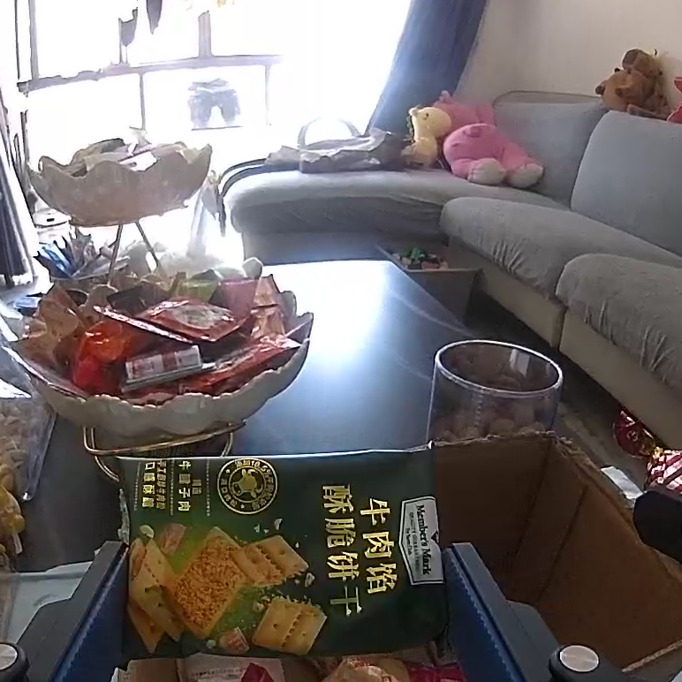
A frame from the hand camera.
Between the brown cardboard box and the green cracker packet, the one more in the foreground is the green cracker packet.
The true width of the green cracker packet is 4 centimeters.
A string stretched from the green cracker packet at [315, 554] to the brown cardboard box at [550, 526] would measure 23 centimeters.
